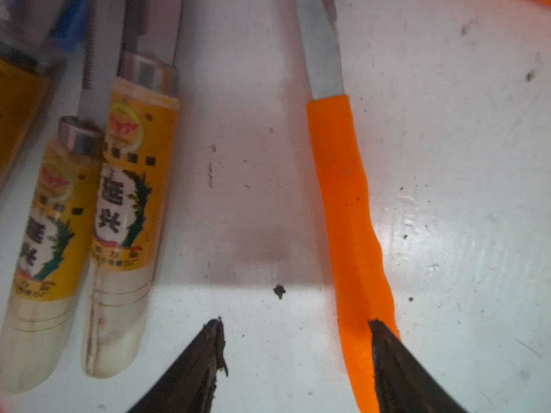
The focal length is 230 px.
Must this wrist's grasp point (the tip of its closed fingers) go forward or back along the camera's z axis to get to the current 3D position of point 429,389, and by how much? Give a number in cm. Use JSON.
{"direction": "back", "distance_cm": 3.7}

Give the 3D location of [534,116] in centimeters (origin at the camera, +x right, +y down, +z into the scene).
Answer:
(10.1, -3.3, 8.2)

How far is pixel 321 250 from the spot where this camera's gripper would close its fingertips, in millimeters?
36

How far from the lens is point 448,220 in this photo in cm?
9.9

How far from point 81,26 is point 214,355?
125 mm

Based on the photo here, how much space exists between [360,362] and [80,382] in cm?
17.1

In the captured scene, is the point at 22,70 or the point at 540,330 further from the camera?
the point at 540,330

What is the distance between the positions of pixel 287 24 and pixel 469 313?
0.151m

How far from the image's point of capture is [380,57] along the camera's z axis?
3.26 inches

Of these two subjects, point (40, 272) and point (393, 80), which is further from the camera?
point (40, 272)

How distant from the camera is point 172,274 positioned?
0.406 ft

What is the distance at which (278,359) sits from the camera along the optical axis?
134 millimetres

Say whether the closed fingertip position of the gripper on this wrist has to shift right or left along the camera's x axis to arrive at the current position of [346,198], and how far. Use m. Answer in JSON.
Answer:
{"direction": "right", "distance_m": 0.021}

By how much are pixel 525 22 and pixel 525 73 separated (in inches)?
0.62

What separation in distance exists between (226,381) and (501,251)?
0.161 metres

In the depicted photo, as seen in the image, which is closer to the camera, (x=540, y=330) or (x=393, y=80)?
(x=393, y=80)

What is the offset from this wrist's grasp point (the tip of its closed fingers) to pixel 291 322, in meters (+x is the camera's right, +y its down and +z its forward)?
(0.002, 0.010, 0.030)

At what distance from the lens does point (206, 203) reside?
0.359 ft

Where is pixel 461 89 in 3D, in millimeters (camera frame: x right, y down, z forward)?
(71, -42, 83)

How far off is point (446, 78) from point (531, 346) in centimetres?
14.0

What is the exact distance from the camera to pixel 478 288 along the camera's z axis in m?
0.107

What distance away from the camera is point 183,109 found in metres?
0.098

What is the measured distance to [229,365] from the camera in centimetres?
13.9

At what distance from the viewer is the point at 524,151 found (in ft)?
0.284

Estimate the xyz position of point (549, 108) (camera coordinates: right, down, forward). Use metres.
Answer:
(0.106, -0.035, 0.081)
